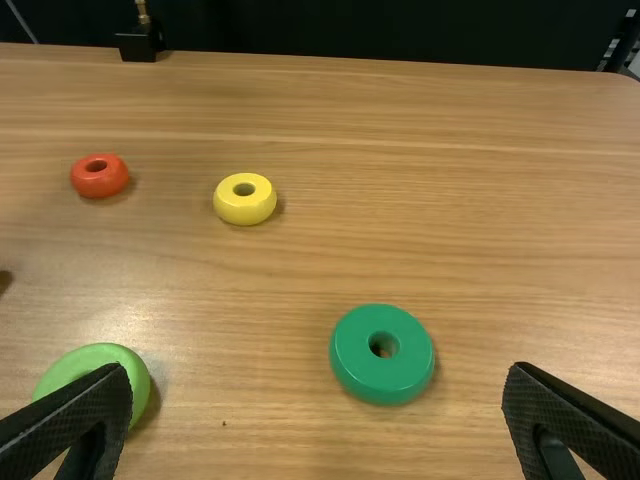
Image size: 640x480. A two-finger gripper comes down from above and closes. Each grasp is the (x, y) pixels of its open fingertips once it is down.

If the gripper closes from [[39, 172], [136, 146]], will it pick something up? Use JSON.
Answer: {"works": false, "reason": "misses"}

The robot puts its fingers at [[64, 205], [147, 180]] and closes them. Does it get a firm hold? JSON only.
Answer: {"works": false, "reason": "slips"}

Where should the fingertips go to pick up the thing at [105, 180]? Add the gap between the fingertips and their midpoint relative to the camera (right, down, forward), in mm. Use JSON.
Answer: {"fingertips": [[60, 194], [141, 170]], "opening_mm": 65, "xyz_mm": [-178, -50, 325]}

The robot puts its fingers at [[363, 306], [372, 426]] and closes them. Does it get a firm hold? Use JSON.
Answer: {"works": true}

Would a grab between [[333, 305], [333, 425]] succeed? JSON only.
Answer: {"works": false, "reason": "slips"}

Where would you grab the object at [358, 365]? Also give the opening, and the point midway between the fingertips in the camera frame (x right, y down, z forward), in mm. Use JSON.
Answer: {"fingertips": [[314, 336], [448, 386]], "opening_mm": 79, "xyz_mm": [37, 67, 219]}

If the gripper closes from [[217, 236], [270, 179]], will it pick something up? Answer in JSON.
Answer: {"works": true}

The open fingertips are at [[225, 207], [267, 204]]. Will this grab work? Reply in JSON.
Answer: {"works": false, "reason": "too_narrow"}

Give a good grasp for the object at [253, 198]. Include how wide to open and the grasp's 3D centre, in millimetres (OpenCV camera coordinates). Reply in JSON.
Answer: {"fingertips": [[202, 209], [289, 201]], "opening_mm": 69, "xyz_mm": [-53, -29, 310]}

